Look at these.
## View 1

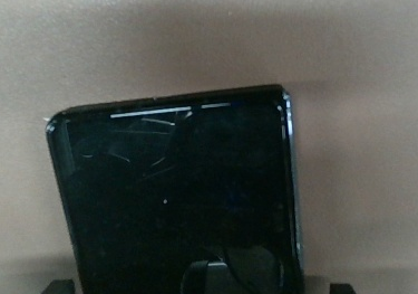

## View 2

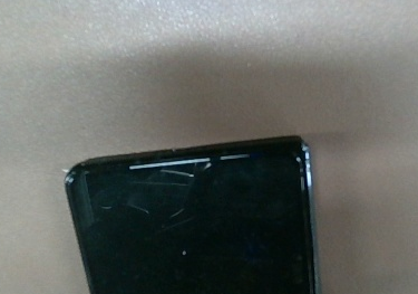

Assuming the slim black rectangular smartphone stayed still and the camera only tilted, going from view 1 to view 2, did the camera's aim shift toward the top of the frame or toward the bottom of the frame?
toward the top of the frame
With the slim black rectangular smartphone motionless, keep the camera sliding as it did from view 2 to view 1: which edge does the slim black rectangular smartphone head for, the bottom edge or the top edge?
the top edge
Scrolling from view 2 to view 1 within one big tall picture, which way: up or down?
down
